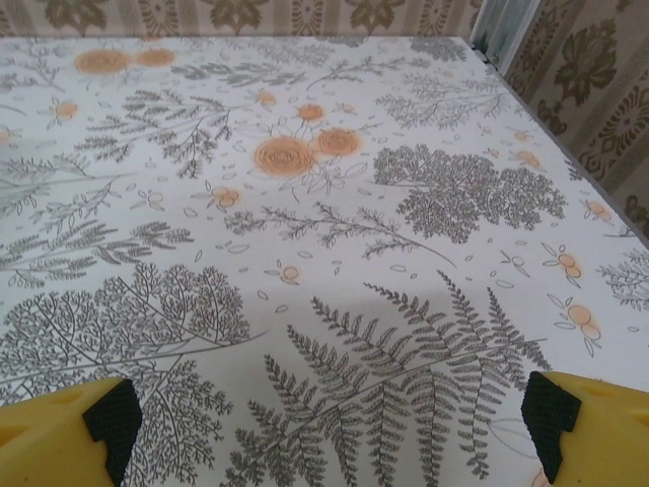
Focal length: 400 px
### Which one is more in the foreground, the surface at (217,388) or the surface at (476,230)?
surface at (217,388)

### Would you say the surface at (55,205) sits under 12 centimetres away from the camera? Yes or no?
No.

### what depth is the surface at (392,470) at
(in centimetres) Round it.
16

